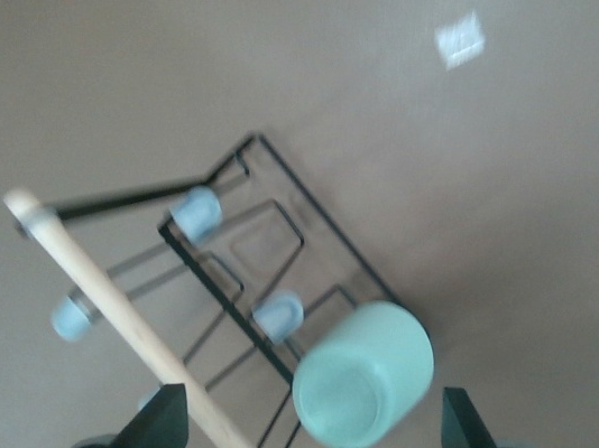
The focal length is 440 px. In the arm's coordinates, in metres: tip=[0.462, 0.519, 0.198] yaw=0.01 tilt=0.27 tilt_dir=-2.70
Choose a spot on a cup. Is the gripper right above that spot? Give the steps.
Cup: pixel (367, 373)
Where the gripper would land: (391, 256)
Error right in the picture ~ 0.005 m (measured in the arm's xy plane; from this camera angle, the point appears left of the landing spot)
Error up in the picture ~ -0.032 m
Picture right, in the arm's axes = (cos(yaw), sin(yaw)) = (cos(0.01), sin(0.01)) = (1.000, 0.010)
Picture up, in the arm's axes = (-sin(yaw), cos(yaw)) = (-0.010, 1.000)
Move = error right * picture right + error up * picture up = 0.005 * (1.000, 0.010) + (-0.032) * (-0.010, 1.000) = (0.005, -0.032) m
Target = tip + move = (0.462, 0.519) + (0.005, -0.032) = (0.467, 0.487) m
Length of the move = sqrt(0.005**2 + (-0.032)**2) = 0.032 m
Lined up (within 0.02 m)? 0.032 >= 0.02, so no
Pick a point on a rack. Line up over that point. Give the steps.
Rack: pixel (265, 211)
Where the gripper would land: (391, 256)
Error right in the picture ~ -0.108 m
Error up in the picture ~ 0.036 m
Picture right, in the arm's axes = (cos(yaw), sin(yaw)) = (cos(0.01), sin(0.01)) = (1.000, 0.010)
Picture up, in the arm's axes = (-sin(yaw), cos(yaw)) = (-0.010, 1.000)
Move = error right * picture right + error up * picture up = -0.108 * (1.000, 0.010) + 0.036 * (-0.010, 1.000) = (-0.108, 0.035) m
Target = tip + move = (0.462, 0.519) + (-0.108, 0.035) = (0.354, 0.554) m
Length of the move = sqrt((-0.108)**2 + 0.035**2) = 0.114 m
Lined up before the move (within 0.02 m)? 0.114 >= 0.02, so no
